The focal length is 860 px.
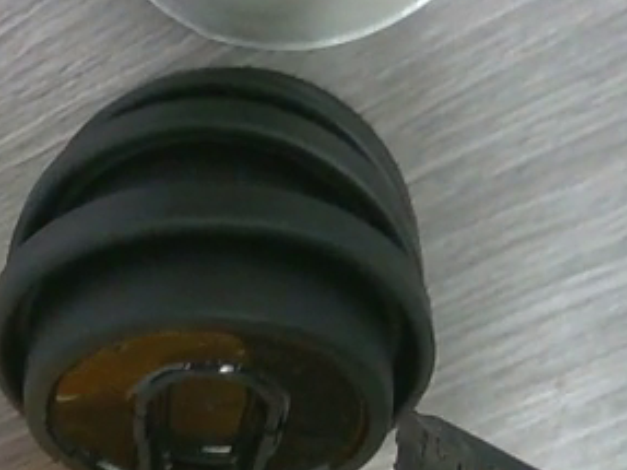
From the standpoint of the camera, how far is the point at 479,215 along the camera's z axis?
0.700 ft

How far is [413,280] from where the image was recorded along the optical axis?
0.163 m

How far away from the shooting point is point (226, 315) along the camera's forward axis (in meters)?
0.139

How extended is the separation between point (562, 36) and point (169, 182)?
0.342 feet

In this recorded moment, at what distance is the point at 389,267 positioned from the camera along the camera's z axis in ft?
0.517

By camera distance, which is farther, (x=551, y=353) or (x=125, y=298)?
(x=551, y=353)

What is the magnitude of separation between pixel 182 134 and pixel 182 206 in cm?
2.1

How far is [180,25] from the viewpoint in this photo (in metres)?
0.217

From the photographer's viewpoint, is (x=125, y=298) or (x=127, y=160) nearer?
(x=125, y=298)

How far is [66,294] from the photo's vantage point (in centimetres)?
14.8

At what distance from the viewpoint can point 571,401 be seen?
213 mm

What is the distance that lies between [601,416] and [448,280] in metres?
0.048

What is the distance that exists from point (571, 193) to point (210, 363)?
103mm

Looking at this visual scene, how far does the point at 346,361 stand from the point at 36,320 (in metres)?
0.057

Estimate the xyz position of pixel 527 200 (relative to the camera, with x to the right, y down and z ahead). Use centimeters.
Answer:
(4.9, -0.8, 21.3)

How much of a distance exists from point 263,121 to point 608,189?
90 mm

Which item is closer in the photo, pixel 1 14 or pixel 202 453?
pixel 202 453

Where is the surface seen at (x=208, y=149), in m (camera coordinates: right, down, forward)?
(-0.020, -0.016, 0.162)

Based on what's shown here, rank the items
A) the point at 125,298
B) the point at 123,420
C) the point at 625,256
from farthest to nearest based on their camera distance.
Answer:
1. the point at 625,256
2. the point at 123,420
3. the point at 125,298

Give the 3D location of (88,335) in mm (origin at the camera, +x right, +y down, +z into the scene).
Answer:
(-38, 17, 141)

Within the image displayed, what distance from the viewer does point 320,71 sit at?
8.47 inches

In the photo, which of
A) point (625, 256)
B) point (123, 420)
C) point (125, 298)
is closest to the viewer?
point (125, 298)

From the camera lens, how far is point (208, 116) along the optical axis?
163 mm
